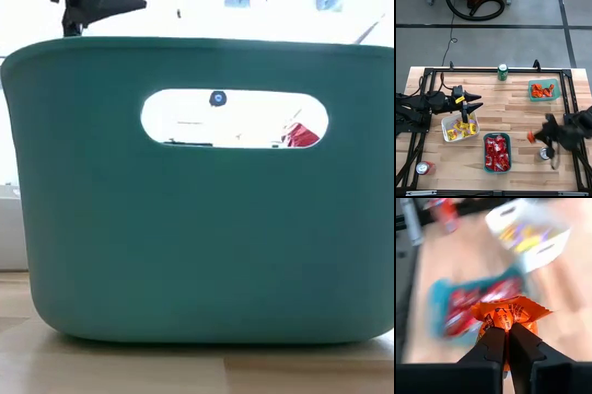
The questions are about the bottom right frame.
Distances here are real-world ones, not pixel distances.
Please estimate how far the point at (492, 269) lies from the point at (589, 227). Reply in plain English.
Somewhere around 31.5 cm.
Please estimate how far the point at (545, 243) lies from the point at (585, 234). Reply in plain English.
Somewhere around 19.4 cm.
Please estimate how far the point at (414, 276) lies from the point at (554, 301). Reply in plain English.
Somewhere around 39.2 cm.
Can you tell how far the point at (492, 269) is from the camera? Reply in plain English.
The camera is 48.6 cm from the point at (492, 269).
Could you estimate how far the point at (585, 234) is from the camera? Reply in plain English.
51.2 cm, roughly.
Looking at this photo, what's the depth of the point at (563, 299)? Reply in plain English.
The camera is 40.8 cm from the point at (563, 299).
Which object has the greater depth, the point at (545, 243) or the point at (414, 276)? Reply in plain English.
I'd go with the point at (414, 276).
